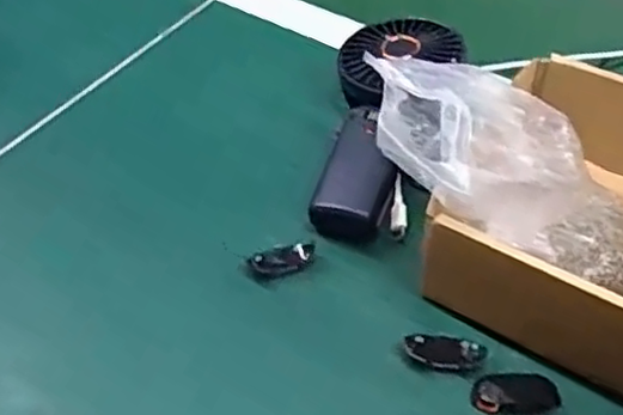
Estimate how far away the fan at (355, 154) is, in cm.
52.4
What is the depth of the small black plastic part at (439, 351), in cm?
42.0
